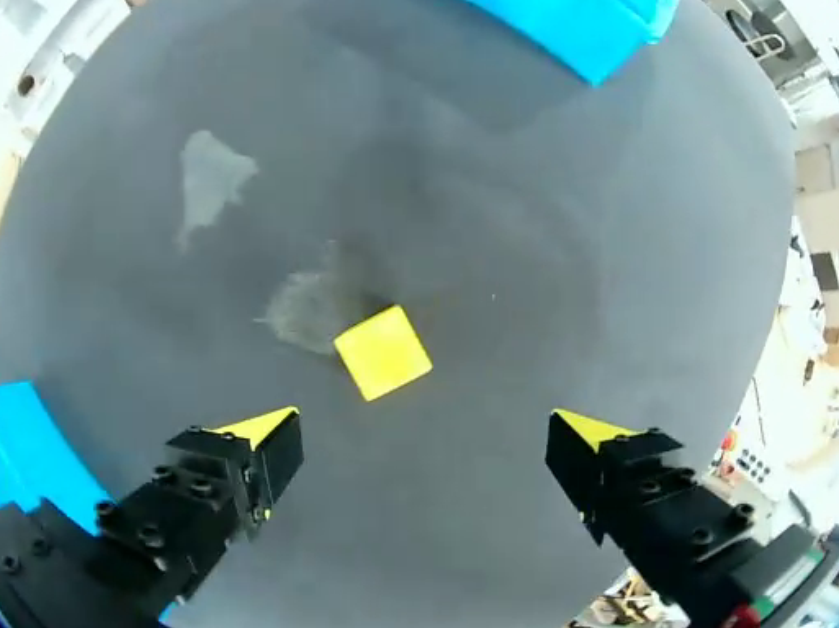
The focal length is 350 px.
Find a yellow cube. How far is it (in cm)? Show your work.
Position in the image: (383, 354)
Opposite edges: (348, 372), (416, 335)
Apparent size = √((416 - 348)² + (372 - 335)²) = 77 px
Actual size ≈ 3.3 cm
Distance = focal length · actual size / apparent size = 350 · 3.3 / 77 = 15.0 cm
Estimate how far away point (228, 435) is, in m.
0.08
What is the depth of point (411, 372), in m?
0.14
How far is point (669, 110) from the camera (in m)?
0.20
